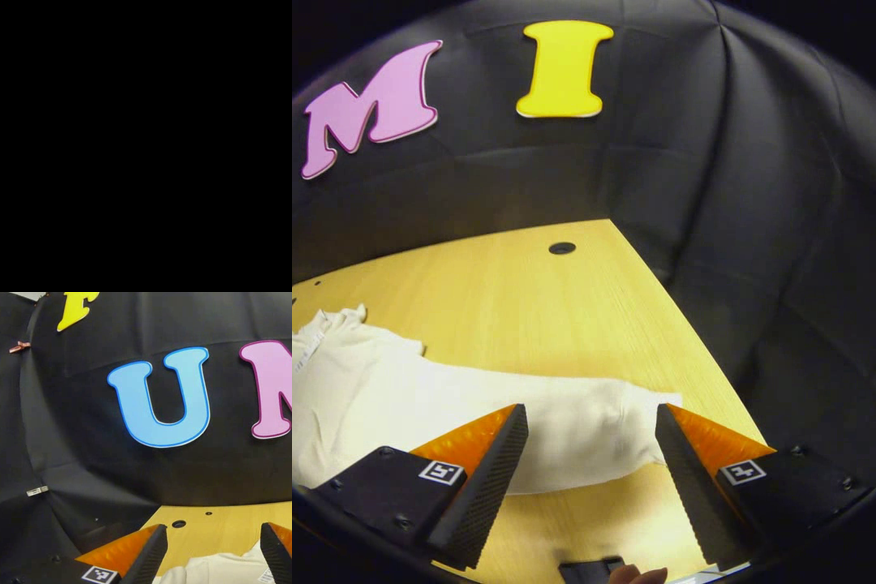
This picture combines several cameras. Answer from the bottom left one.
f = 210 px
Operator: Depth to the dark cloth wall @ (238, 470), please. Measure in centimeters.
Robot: 58 cm
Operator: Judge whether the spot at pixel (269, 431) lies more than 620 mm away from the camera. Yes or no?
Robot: No
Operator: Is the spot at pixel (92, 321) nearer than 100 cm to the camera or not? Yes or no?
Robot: Yes
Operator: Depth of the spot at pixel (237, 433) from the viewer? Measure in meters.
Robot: 0.54 m
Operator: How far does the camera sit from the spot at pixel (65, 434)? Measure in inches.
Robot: 34 in
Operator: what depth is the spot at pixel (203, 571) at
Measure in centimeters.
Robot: 39 cm
